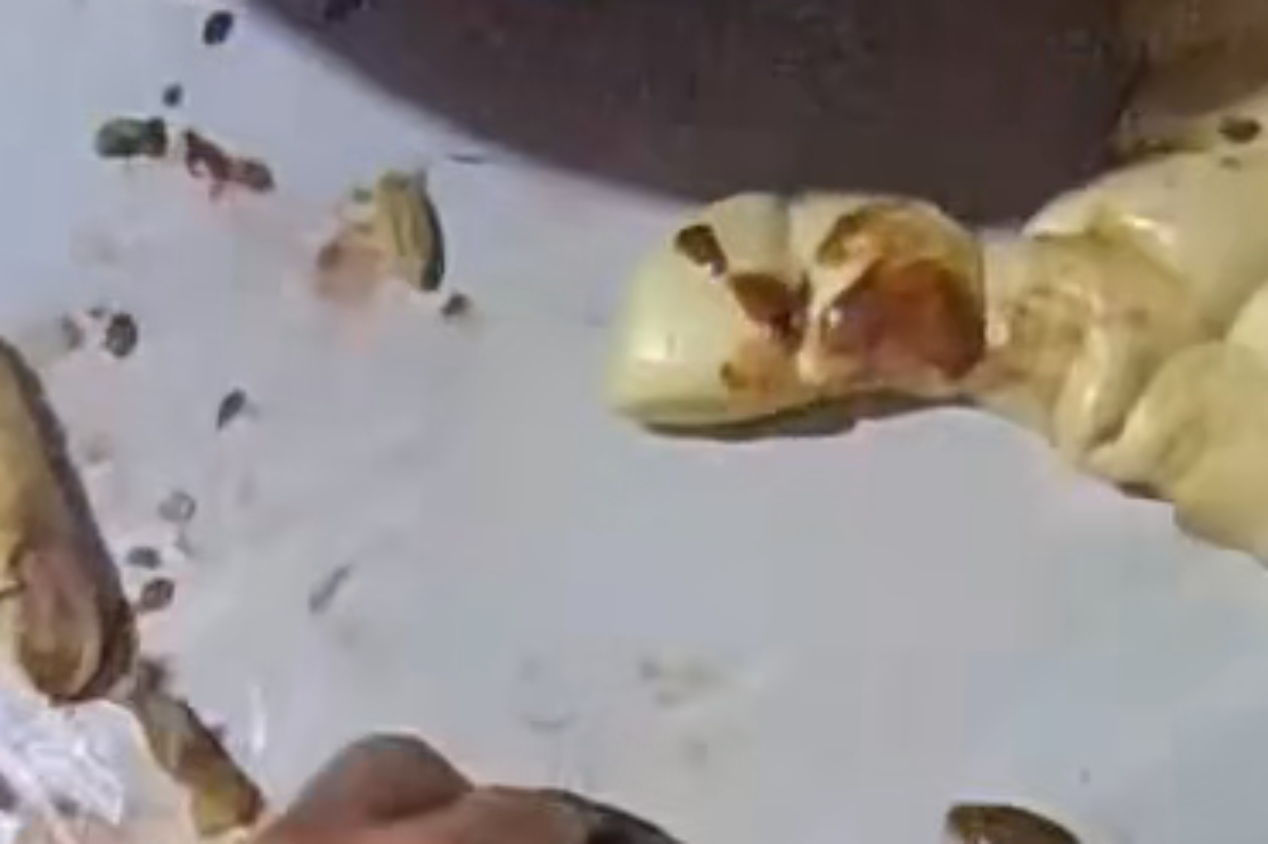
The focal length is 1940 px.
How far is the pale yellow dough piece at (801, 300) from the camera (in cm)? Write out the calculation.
Opposite edges: (616, 323), (992, 323)
Physical span ≈ 8.0 cm
Span in pixels = 992 - 616 = 376 px
Depth = focal length · physical span / span in pixels = 1940 · 8.0 / 376 = 41.3 cm
